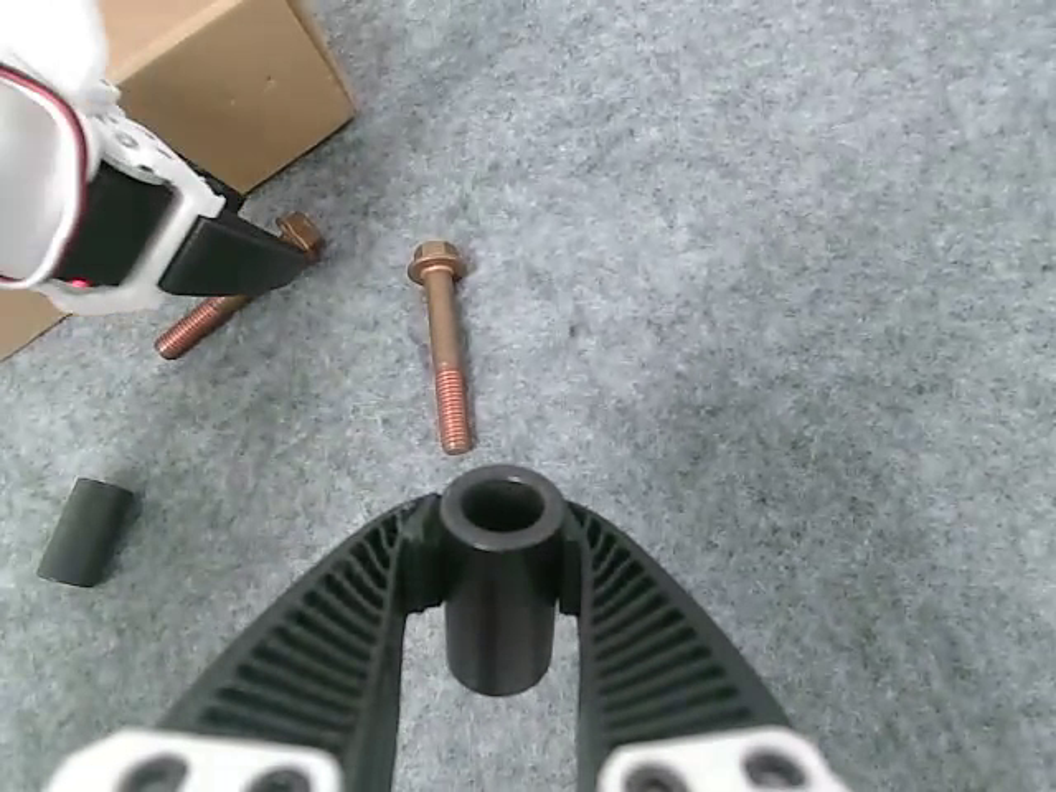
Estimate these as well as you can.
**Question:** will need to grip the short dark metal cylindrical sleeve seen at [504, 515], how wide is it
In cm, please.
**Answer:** The real width of the short dark metal cylindrical sleeve seen at [504, 515] is roughly 1.8 centimeters.

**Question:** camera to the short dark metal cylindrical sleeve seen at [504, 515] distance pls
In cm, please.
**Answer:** The camera sees the short dark metal cylindrical sleeve seen at [504, 515] at a depth of 13.0 centimeters.

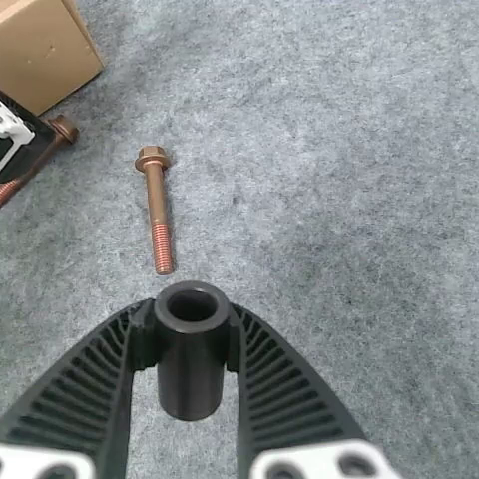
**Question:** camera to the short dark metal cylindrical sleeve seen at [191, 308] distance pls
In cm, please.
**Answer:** The camera sees the short dark metal cylindrical sleeve seen at [191, 308] at a depth of 13.0 centimeters.

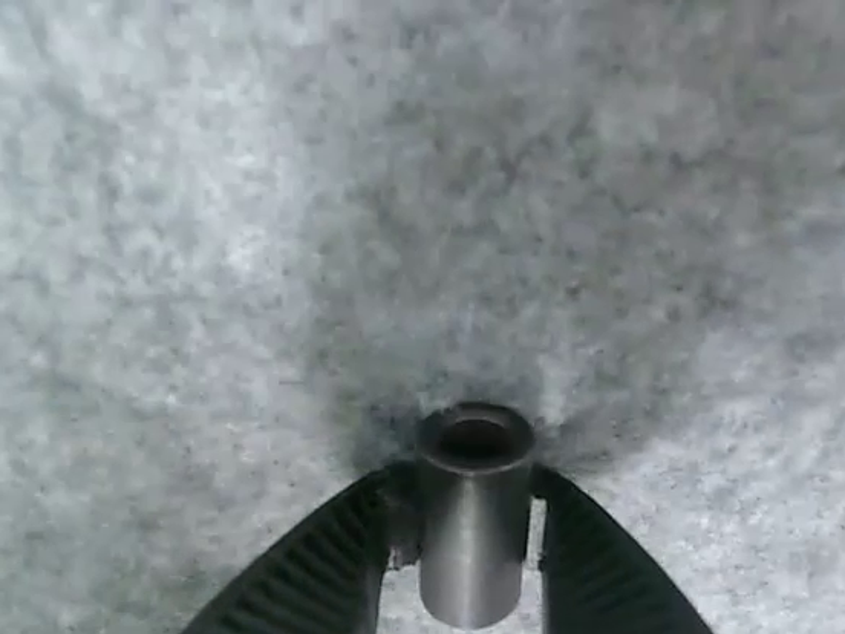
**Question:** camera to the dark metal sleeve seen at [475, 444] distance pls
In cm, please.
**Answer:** The camera sees the dark metal sleeve seen at [475, 444] at a depth of 11.5 centimeters.

